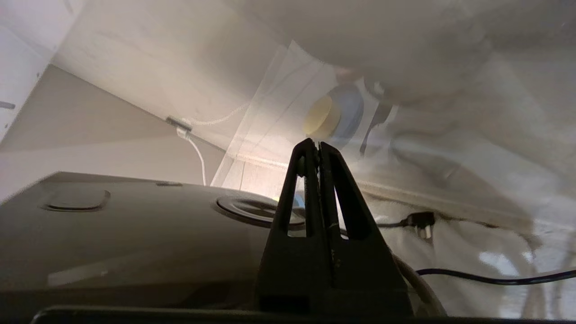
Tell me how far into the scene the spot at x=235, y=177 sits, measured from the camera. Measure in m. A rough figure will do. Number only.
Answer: 1.13
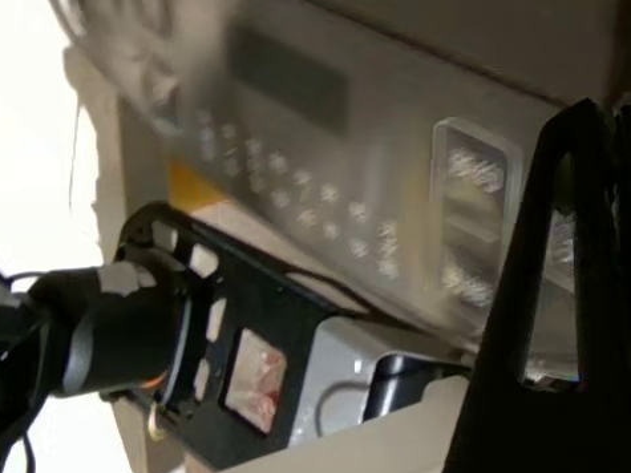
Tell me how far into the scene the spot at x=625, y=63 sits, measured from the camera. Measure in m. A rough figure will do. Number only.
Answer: 0.12
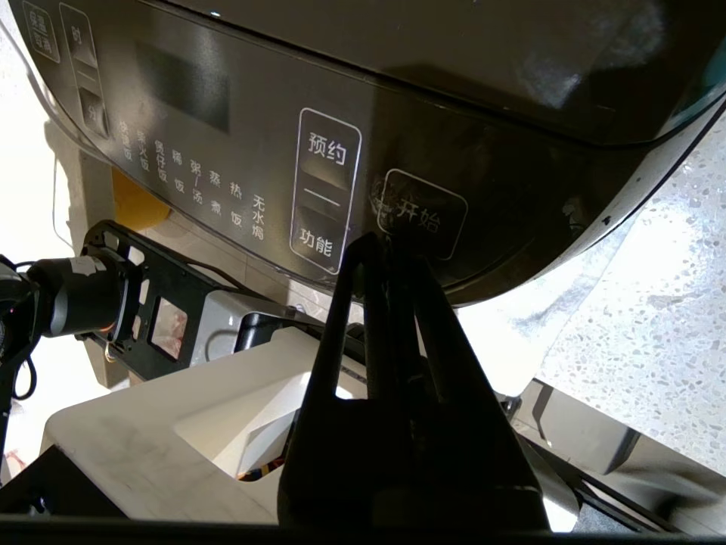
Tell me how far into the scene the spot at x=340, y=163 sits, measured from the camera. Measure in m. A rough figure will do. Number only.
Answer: 0.12
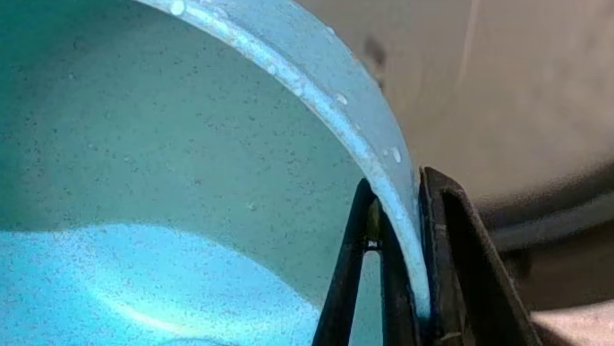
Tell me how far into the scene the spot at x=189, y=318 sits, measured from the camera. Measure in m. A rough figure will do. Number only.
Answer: 0.18
